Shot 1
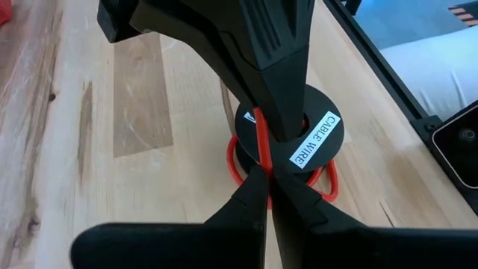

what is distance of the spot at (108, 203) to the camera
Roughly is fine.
6 inches
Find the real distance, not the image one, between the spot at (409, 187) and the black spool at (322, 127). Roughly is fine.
3 inches
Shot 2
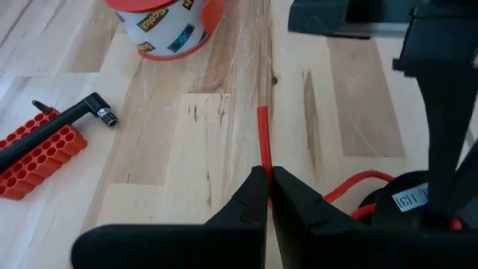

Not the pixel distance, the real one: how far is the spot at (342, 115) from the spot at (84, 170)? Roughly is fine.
8 inches
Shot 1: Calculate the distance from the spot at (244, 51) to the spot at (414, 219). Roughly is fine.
6 inches
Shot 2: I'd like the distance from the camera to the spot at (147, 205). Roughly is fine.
7 inches
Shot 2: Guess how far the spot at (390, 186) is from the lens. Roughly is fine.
5 inches
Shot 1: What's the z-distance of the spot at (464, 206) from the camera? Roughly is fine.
6 inches
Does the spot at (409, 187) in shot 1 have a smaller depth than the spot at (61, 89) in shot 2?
yes
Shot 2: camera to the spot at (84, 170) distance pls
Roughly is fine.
7 inches
